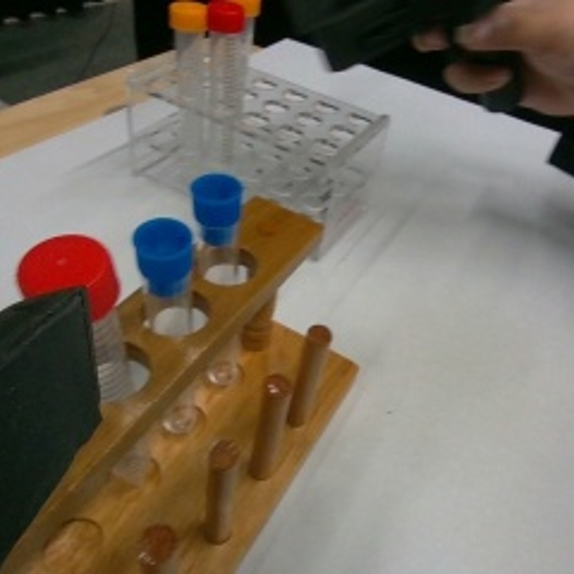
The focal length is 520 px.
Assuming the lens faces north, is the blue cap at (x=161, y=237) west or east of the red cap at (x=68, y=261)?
East.
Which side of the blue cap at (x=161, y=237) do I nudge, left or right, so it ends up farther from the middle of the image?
Right.
